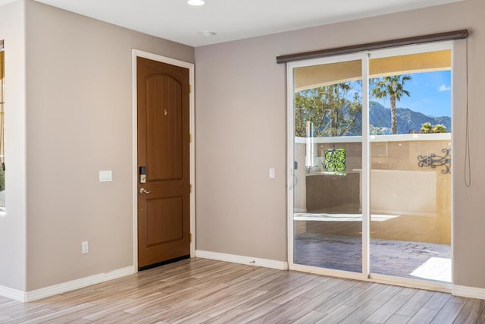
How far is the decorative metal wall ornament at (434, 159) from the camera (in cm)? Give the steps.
Endpoints: (417, 159), (451, 159)
Real size ≈ 32.8 cm
Apparent size = 451 - 417 = 34 px
Focal length ≈ 460 px
Depth = focal length · real size / apparent size = 460 · 32.8 / 34 = 443.8 cm
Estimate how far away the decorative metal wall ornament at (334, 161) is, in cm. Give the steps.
Endpoints: (334, 148), (334, 174)
Real size ≈ 28.4 cm
Apparent size = 174 - 148 = 26 px
Depth = focal length · real size / apparent size = 460 · 28.4 / 26 = 502.5 cm
